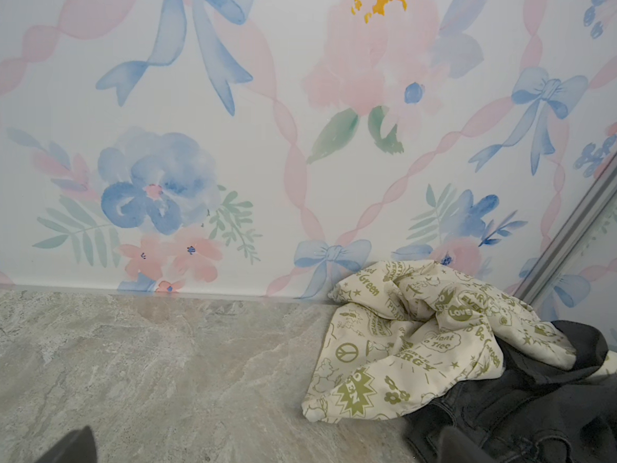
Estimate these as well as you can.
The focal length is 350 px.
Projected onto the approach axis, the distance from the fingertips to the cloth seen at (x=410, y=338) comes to 30.4 centimeters.
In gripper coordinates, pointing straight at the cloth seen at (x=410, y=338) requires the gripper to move down.
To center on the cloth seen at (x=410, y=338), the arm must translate right.
